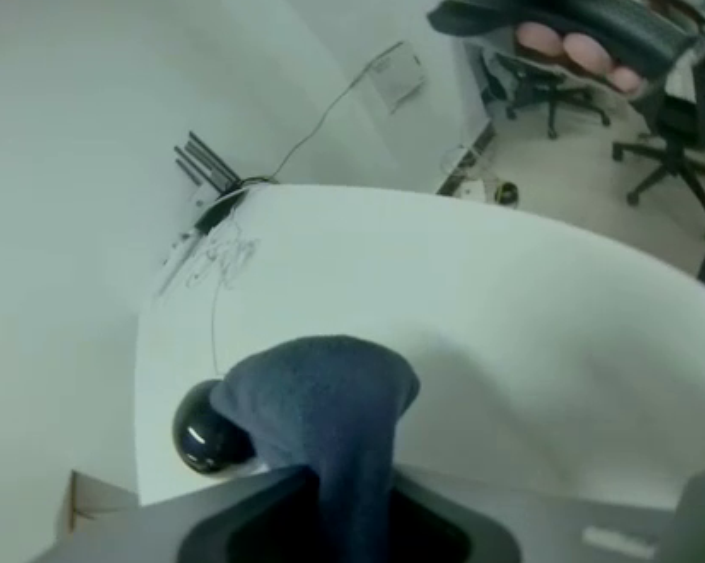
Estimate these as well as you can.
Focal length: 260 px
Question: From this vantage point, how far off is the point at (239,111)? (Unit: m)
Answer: Close to 0.802 m.

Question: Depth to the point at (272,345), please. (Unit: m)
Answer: It's 0.275 m away.

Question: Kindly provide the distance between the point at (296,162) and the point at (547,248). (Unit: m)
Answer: I'd say 0.921 m.

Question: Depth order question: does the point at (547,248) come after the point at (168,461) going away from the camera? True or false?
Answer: False.

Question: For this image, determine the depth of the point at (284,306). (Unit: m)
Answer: The depth is 0.306 m.

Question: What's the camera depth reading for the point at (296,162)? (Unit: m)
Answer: Roughly 0.930 m from the viewpoint.

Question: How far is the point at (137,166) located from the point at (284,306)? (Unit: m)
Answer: My estimate is 0.811 m.

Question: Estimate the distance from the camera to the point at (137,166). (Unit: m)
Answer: Around 0.661 m.

